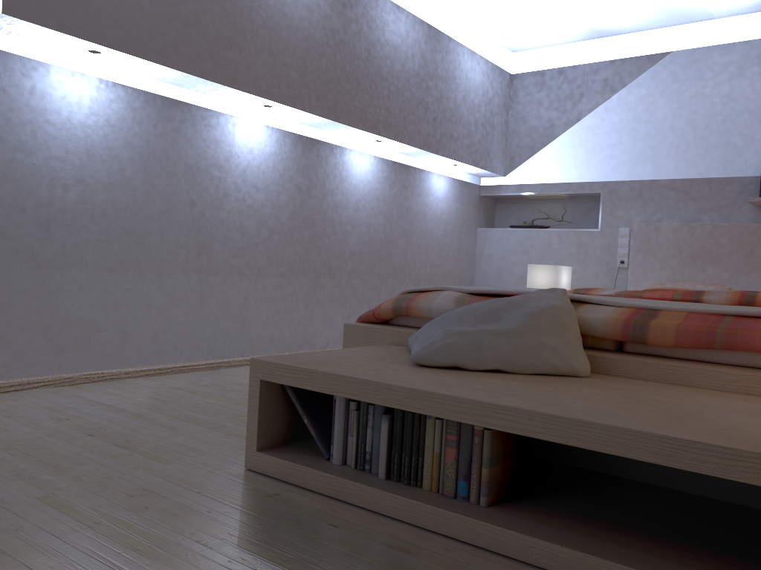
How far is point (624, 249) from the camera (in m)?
4.773
